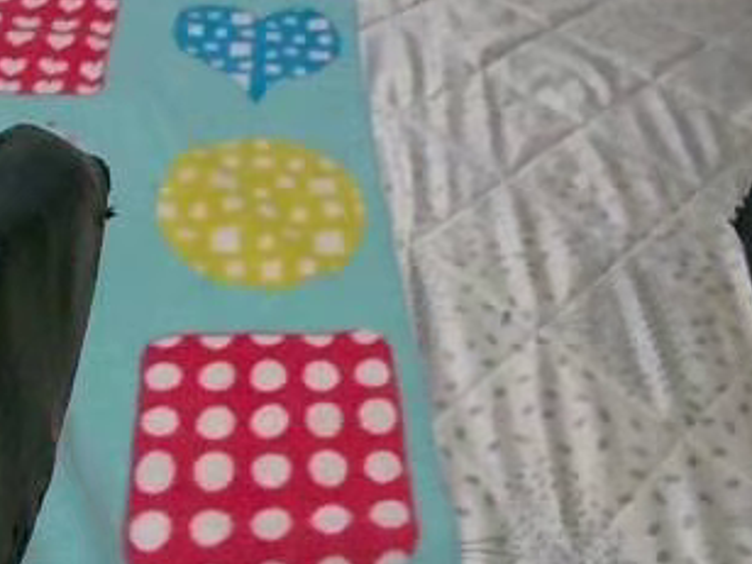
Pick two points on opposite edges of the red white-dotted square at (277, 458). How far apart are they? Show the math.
Actual size ≈ 13.2 cm
Edges: (134, 461), (407, 457)
Size in the image = √((407 − 134)² + (461 − 457)²) = 273 px
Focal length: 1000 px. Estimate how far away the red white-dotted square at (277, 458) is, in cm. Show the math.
Distance from the camera = focal length × actual size ÷ size in the image = 1000 × 13.2 ÷ 273 = 48.4 cm
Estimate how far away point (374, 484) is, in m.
0.476
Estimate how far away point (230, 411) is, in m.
0.498
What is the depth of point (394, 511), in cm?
46.6
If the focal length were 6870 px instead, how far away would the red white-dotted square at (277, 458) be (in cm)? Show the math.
Distance from the camera = focal length × actual size ÷ size in the image = 6870 × 13.2 ÷ 273 = 332.2 cm
